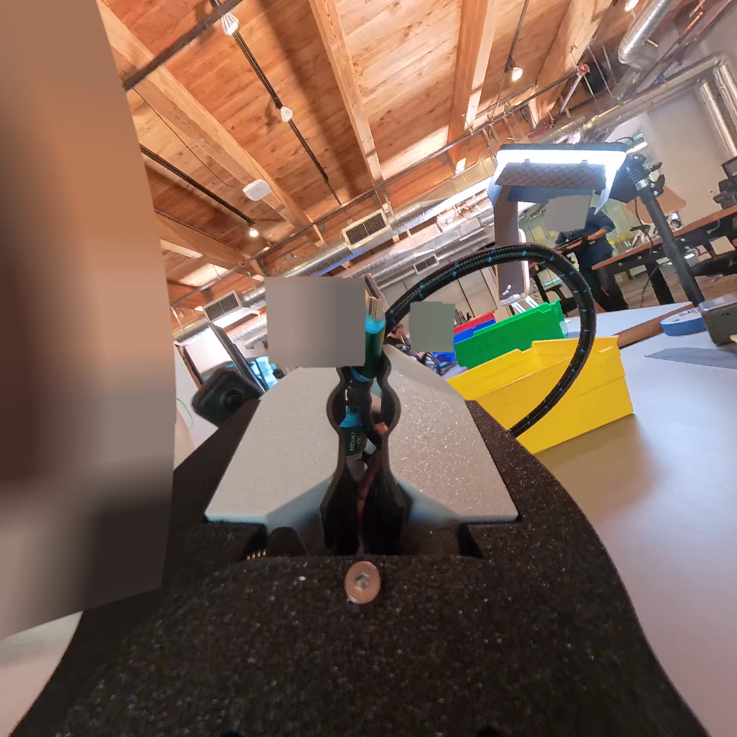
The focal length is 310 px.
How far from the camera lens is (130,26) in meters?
1.949

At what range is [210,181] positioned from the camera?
340.3 cm

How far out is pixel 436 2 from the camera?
8.567 feet

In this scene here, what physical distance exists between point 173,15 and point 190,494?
10.517 ft

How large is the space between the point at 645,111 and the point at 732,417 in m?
6.430

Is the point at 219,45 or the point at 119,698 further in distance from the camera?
the point at 219,45

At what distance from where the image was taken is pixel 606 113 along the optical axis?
394.1cm

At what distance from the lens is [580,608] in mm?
51

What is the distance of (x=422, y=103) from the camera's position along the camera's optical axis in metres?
3.666

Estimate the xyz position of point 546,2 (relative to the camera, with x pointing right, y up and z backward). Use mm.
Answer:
(1778, 3653, -3083)

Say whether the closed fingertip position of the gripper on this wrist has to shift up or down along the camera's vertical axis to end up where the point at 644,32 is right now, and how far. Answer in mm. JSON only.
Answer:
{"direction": "up", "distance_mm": 3215}

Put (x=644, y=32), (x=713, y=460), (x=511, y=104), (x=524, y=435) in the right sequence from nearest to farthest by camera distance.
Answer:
1. (x=713, y=460)
2. (x=524, y=435)
3. (x=644, y=32)
4. (x=511, y=104)

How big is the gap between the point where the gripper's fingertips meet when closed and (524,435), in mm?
338

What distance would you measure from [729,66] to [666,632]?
6.677m

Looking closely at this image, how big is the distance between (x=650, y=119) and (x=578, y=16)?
6.745ft

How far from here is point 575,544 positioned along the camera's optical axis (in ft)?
0.195

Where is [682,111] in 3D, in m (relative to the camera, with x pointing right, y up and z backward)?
(4.211, 3.454, -4.149)

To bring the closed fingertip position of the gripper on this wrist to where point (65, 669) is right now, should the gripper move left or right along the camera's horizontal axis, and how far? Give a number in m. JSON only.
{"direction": "left", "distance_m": 0.041}

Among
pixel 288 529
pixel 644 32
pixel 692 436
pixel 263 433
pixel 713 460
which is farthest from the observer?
pixel 644 32

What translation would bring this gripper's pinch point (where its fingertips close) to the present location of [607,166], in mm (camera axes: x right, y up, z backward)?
(535, 444, -547)

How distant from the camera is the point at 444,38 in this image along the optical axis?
2977 mm

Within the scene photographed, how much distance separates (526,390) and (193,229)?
15.786 ft

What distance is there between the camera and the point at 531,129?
4.701 m

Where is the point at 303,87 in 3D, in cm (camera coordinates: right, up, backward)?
(-59.1, 257.0, -282.6)

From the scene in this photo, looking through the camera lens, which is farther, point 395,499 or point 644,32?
point 644,32

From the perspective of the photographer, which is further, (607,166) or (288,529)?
(607,166)

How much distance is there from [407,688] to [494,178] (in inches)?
39.24
